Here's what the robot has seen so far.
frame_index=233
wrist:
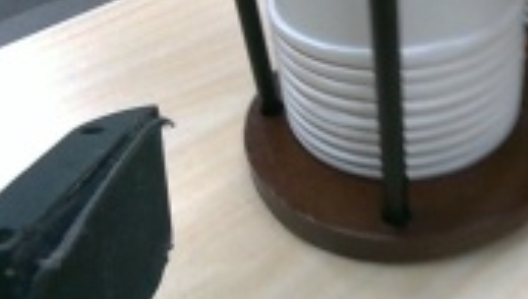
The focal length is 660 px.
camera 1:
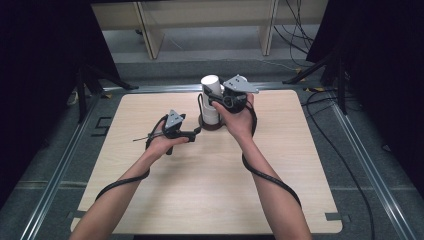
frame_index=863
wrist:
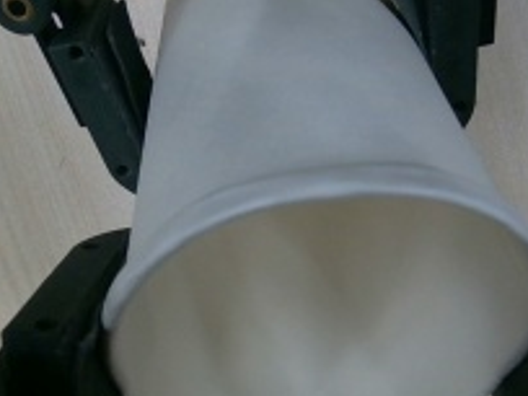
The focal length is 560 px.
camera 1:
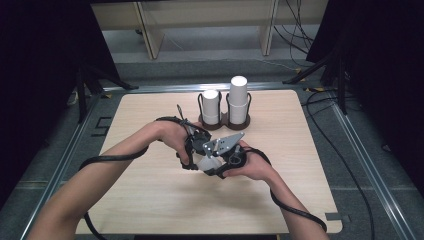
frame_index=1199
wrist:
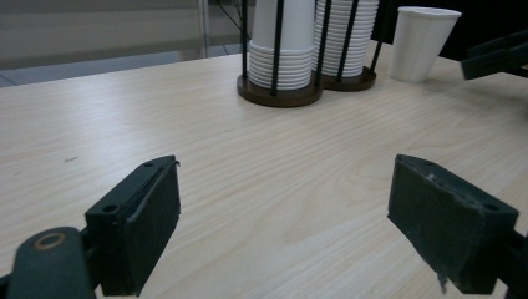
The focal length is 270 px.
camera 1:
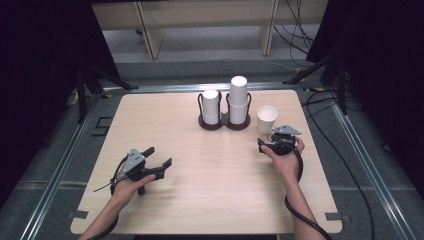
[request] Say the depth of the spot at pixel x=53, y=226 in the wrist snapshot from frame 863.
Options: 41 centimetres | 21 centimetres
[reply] 21 centimetres
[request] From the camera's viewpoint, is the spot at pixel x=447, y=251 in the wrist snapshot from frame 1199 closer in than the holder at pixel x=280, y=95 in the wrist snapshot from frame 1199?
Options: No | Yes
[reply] Yes
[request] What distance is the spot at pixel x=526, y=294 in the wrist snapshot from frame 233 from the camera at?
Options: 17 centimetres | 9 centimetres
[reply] 17 centimetres
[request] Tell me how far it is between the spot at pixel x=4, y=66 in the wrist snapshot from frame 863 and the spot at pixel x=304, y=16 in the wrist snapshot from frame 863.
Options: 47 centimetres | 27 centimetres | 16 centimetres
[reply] 16 centimetres
